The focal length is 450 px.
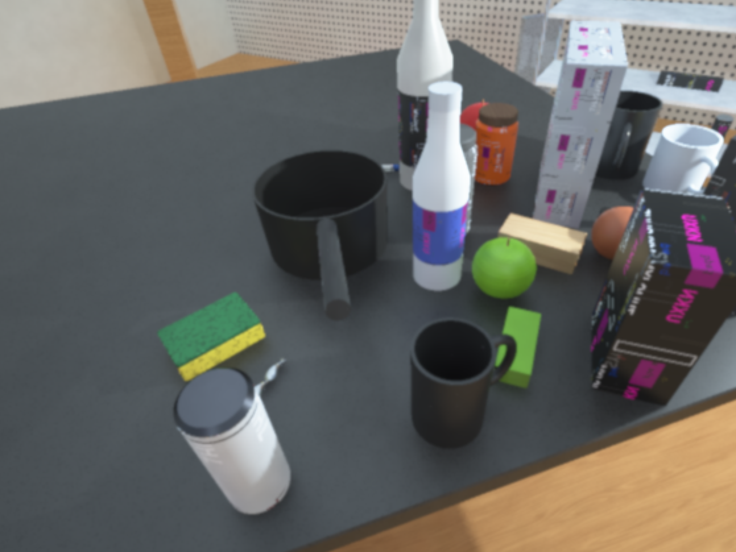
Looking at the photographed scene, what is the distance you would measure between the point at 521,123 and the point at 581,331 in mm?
536

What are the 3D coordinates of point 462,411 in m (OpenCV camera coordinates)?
(0.076, 0.109, 0.357)

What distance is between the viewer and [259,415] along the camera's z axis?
30.9cm

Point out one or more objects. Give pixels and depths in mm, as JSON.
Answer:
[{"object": "can", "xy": [234, 438], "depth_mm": 292}, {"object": "block", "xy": [546, 241], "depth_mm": 550}, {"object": "mug", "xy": [454, 358], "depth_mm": 413}, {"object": "jar", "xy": [495, 142], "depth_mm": 662}]

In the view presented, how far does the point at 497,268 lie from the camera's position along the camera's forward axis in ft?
1.605

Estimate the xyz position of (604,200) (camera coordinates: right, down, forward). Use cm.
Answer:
(35.4, -11.2, 66.4)

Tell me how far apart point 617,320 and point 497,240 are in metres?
0.166

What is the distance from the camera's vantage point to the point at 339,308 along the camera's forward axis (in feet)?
1.233

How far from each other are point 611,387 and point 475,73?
0.907m

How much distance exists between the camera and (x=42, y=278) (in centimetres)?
62.0

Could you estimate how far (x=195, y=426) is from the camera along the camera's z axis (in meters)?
0.284

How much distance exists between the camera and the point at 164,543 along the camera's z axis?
35.9 cm

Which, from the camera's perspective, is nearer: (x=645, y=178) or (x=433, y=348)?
(x=433, y=348)

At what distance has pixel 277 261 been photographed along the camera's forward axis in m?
0.595

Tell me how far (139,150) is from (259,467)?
30.45 inches

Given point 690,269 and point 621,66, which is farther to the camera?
point 621,66

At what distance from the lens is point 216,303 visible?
51.7 centimetres

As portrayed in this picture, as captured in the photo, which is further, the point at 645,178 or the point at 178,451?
the point at 645,178
